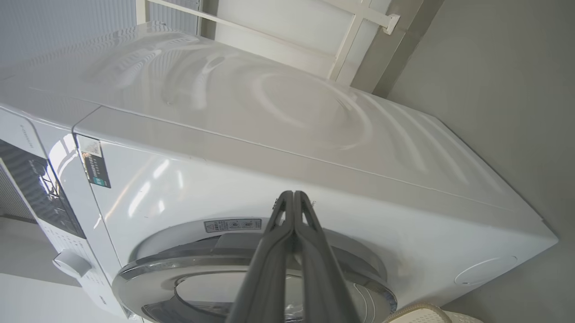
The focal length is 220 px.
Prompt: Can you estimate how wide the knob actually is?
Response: 0.035 m.

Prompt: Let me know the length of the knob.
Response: 0.053 m.

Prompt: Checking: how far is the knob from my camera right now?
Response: 0.349 m.

